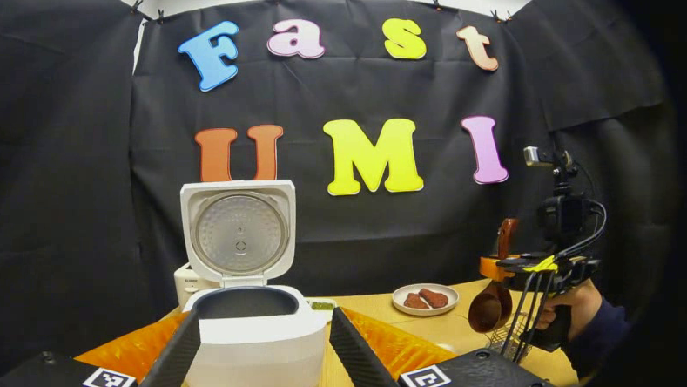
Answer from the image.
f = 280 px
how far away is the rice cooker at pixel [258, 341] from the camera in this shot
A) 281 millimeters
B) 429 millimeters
A

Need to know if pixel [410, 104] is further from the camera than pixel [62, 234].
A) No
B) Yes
B

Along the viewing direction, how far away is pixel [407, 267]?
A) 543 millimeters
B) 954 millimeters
B

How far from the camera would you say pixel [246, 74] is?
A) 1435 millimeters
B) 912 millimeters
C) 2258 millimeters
B

